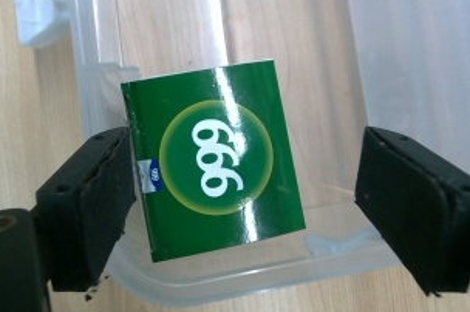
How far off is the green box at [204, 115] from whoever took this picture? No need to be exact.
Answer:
approximately 16 centimeters
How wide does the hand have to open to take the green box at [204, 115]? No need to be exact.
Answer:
approximately 7 centimeters
